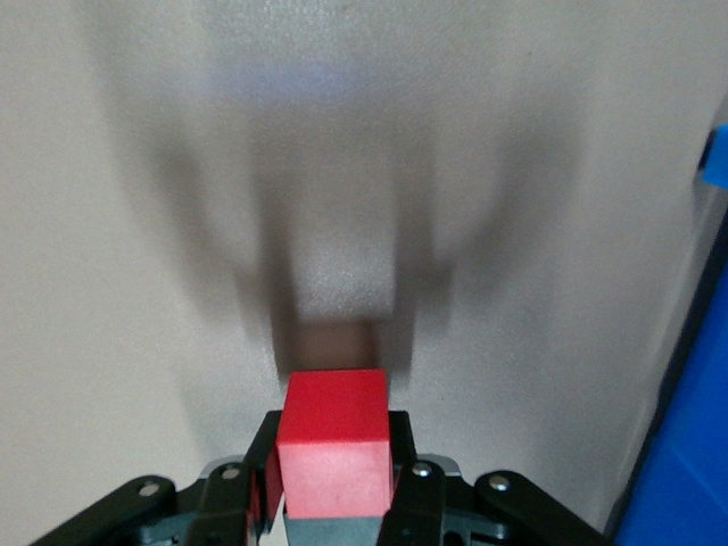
Prompt: I'm about to grab the red cube. How wide is it, in centimetres?
Response: 3.3

Prompt: What does the red cube measure lengthwise, in centimetres?
Response: 4.7

